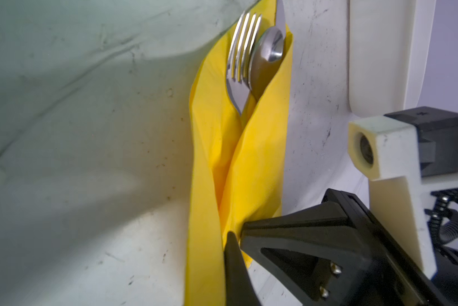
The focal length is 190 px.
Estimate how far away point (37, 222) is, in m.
0.078
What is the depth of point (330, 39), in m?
0.224
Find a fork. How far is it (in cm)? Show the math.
Location: (247, 25)
Opposite edges: (227, 60), (248, 64)
Size in pixels = √((248 − 227)² + (64 − 60)²) = 21 px
True size ≈ 1.5 cm
Depth = focal length × true size ÷ size in pixels = 190 × 1.5 ÷ 21 = 13.6 cm
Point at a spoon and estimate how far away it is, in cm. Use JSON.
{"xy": [264, 63], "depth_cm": 13.8}
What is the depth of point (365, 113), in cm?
27.3
